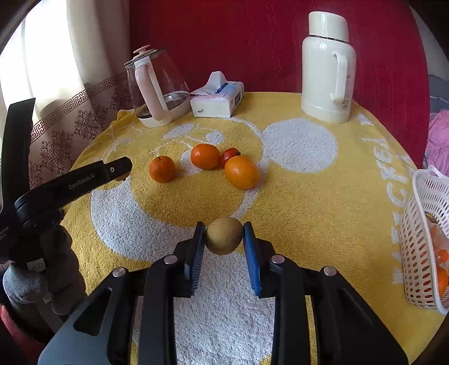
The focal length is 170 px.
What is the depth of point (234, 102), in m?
0.354
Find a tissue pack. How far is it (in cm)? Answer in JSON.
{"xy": [219, 98], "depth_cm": 32.8}
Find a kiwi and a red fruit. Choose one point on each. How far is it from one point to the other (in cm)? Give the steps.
Kiwi: at (225, 232), depth ≈ 10.9 cm
Red fruit: at (229, 152), depth ≈ 22.9 cm
Gap across the image ≈ 7.4 cm
Depth gap = 22.9 − 10.9 = 12.0 cm
Total distance = √(gap across the image² + depth gap²) = √(7.4² + 12.0²) = 14.1 cm
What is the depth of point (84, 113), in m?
0.491
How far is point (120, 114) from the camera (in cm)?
42.9
